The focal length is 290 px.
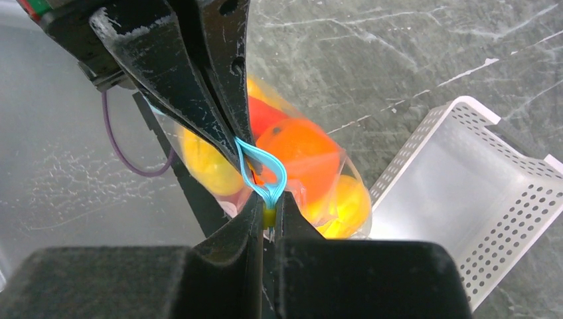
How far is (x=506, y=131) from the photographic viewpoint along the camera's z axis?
37.7 cm

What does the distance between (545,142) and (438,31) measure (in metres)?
0.25

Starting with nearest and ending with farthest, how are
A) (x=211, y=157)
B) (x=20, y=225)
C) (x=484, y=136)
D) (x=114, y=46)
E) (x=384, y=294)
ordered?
(x=384, y=294)
(x=114, y=46)
(x=211, y=157)
(x=484, y=136)
(x=20, y=225)

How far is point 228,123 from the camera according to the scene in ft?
0.48

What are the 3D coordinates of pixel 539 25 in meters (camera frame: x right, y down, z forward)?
(0.386, -0.202, 0.436)

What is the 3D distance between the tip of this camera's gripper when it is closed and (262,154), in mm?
22

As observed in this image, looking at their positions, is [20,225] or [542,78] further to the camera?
[20,225]

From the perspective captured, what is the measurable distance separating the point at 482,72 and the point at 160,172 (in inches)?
21.47

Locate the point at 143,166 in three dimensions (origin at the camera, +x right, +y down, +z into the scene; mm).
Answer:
(-245, 14, 489)

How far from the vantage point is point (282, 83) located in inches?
18.30

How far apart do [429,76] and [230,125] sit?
0.41m

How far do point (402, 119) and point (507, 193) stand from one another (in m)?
0.21

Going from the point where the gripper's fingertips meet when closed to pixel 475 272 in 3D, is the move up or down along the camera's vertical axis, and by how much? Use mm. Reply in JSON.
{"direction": "down", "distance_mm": 155}

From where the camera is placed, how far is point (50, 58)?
476 mm

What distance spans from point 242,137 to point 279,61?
338 mm

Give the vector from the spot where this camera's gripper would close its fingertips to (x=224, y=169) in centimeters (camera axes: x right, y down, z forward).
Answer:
(-4.1, -1.0, 6.7)

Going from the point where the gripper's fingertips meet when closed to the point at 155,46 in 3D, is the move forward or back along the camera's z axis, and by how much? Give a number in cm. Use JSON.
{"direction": "back", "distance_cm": 5.6}

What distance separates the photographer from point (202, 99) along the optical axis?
126 millimetres

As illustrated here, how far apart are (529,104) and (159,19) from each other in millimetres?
560

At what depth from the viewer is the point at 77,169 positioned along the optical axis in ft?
1.63

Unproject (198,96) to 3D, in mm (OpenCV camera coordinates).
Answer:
(-38, -26, 123)

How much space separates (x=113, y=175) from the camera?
495 millimetres

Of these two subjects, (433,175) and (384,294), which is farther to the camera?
(433,175)

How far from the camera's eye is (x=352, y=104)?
464mm

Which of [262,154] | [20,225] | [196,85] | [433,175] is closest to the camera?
[196,85]

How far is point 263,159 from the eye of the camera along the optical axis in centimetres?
15.5

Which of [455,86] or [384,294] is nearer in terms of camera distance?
[384,294]
